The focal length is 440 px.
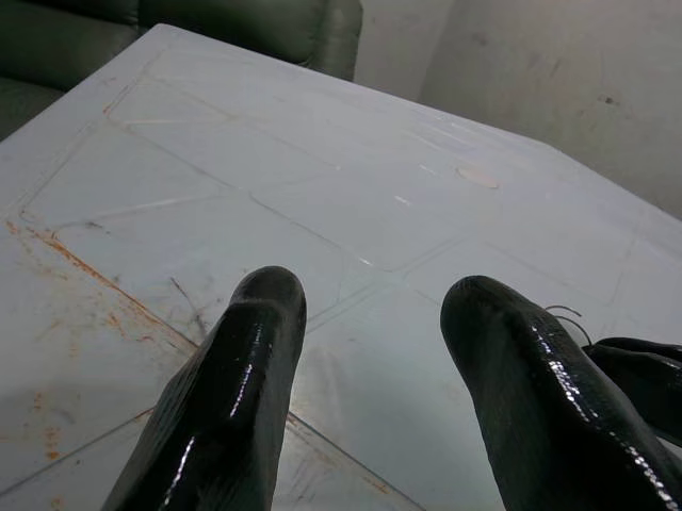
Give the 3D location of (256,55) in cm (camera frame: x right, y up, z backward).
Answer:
(-14.0, 31.4, -66.6)

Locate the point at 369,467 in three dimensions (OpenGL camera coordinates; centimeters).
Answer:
(0.7, -6.5, -13.2)

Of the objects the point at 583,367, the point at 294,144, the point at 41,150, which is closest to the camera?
the point at 583,367

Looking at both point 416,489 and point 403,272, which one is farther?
point 403,272

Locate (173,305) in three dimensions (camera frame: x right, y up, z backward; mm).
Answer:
(-67, -19, -165)

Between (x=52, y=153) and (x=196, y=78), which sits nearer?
(x=52, y=153)

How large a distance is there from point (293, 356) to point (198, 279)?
0.103 m

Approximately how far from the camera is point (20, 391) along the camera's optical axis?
11.9 centimetres

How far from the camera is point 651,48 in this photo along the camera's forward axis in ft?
2.803

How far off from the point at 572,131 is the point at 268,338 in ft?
3.534

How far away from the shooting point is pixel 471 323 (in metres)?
0.091

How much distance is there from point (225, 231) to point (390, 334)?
9.9 cm

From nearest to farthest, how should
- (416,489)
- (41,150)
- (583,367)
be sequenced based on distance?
1. (583,367)
2. (416,489)
3. (41,150)

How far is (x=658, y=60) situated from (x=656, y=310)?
79.0 cm

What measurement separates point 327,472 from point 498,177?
1.453 feet

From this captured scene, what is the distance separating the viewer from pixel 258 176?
290mm

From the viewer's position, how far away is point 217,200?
9.65 inches

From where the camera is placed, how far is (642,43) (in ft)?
2.849

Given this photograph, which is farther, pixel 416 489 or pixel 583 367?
pixel 416 489

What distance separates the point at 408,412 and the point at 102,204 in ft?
0.560

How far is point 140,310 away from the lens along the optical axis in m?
0.157

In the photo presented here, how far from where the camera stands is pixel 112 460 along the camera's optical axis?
0.111m

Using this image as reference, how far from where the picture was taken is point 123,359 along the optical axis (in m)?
0.138
